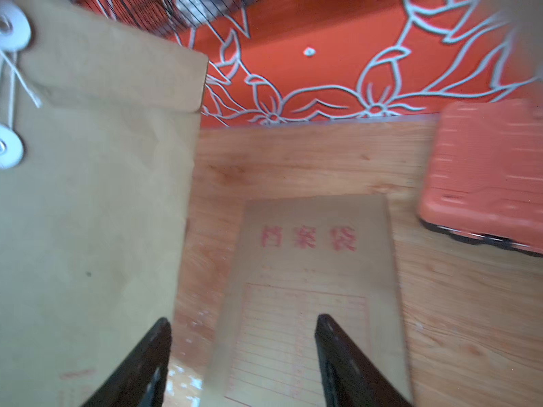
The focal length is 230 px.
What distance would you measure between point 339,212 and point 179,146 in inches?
11.44

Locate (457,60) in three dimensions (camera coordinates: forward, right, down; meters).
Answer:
(0.393, 0.287, -0.209)

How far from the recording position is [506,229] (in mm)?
273

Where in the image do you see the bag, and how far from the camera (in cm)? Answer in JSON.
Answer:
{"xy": [66, 229], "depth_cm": 13.7}

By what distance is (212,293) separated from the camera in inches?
14.54

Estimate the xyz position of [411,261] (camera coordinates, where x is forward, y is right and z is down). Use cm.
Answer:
(32.1, 17.6, 6.9)

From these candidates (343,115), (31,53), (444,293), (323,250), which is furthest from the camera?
(343,115)

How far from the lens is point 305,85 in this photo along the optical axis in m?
0.50

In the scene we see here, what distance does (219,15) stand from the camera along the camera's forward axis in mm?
312

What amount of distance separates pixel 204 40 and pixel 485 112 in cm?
51.5

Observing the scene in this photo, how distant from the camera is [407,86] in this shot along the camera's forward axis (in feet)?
1.45

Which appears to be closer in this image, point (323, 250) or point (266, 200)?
point (323, 250)

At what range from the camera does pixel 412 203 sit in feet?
1.19

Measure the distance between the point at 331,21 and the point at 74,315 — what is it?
1.655 ft

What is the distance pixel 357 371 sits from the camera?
69mm

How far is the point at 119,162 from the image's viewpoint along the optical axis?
0.15 meters

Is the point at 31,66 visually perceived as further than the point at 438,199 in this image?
No

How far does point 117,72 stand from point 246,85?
454mm
